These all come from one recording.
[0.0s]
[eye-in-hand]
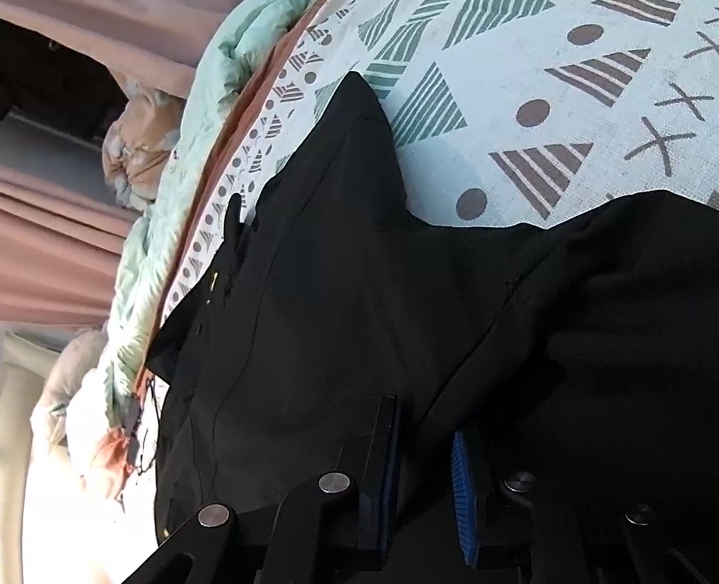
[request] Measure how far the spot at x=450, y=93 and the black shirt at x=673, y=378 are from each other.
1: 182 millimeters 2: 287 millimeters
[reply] 1
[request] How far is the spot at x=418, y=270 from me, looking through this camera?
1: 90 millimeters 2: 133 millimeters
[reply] 2
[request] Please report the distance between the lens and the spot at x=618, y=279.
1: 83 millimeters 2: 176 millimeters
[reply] 1
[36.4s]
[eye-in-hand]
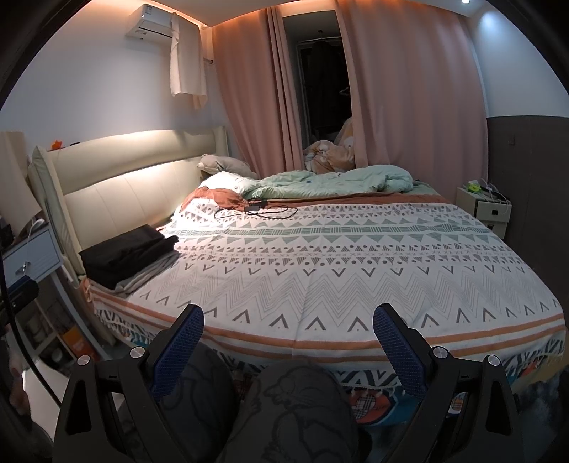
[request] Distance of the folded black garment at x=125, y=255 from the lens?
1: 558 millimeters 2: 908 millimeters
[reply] 1
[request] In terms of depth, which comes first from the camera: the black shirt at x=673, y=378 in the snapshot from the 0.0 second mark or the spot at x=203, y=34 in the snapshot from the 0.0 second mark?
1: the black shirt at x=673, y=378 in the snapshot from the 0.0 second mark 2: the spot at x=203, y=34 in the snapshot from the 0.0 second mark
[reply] 1
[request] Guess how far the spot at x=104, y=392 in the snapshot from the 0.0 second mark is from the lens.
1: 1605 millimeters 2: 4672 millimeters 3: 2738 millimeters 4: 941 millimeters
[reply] 4
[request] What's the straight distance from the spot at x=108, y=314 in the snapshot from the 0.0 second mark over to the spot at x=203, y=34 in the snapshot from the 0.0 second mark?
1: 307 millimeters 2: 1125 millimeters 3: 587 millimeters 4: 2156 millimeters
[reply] 2
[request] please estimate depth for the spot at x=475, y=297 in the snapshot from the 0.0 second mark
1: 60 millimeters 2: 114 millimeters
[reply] 2
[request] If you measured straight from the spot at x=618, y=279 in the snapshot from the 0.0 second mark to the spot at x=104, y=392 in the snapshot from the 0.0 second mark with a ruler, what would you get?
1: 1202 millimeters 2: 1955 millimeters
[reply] 1
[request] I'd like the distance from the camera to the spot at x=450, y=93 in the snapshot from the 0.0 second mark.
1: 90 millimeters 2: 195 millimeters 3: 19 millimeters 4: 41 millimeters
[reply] 2
